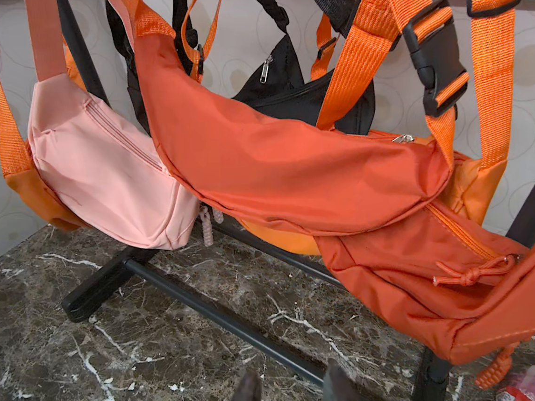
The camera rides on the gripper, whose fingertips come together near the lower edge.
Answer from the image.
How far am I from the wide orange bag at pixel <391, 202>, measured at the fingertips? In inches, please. Around 7.0 inches, I'd say.
